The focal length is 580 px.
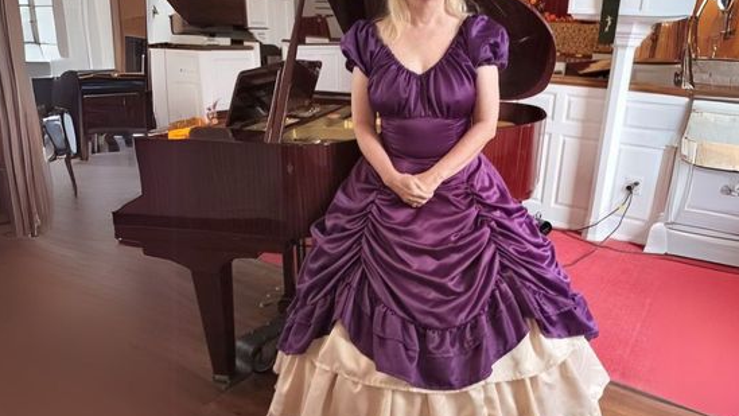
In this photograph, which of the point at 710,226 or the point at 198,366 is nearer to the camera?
the point at 198,366

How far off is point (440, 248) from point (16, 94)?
3166 mm

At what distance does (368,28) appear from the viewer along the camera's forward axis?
1764 mm

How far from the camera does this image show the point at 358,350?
1507 millimetres

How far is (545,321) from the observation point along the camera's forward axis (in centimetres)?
152

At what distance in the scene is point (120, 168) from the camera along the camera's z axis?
5423 millimetres

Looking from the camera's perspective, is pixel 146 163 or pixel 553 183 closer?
pixel 146 163

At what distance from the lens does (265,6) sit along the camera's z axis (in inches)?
207

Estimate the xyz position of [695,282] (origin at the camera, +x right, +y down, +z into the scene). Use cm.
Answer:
(184, 42, 310)

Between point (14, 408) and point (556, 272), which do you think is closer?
point (556, 272)

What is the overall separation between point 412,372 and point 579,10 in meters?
2.81

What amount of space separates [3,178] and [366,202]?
3163mm

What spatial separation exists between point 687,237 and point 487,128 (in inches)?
96.1

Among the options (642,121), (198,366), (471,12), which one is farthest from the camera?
(642,121)

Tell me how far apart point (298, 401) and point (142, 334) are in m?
1.31

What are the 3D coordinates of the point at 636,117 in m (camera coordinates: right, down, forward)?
(1.71, -0.58, 3.57)

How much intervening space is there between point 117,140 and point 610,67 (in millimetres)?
4717

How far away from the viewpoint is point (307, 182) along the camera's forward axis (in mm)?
1800

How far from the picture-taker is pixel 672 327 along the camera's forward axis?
8.55 feet

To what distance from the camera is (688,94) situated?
133 inches

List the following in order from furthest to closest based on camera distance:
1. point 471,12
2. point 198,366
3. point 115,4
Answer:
point 115,4, point 198,366, point 471,12

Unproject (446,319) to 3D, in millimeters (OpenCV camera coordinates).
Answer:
(200, 285, 1457)

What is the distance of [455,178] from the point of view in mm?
1703
